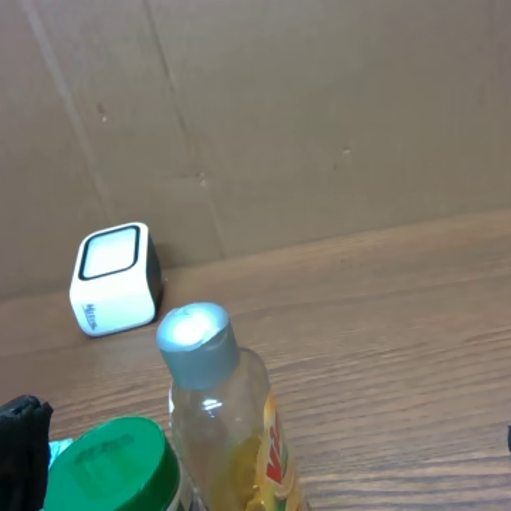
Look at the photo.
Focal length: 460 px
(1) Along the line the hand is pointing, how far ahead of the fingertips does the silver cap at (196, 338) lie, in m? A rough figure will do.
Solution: 0.08
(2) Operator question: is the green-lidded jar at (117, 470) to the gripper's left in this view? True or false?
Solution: True.
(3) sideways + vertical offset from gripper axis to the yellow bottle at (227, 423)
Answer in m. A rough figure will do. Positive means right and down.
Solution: [-0.03, 0.07]
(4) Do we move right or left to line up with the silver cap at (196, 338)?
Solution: left
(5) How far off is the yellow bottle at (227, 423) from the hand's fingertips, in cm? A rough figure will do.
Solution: 11
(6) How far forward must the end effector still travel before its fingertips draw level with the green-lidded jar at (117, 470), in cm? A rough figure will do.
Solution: 9
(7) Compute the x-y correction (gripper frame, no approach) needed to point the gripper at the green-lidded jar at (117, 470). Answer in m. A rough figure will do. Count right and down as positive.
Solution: [-0.09, 0.13]
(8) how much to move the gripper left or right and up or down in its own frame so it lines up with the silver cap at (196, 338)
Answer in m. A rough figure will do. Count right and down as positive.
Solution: [-0.04, 0.04]
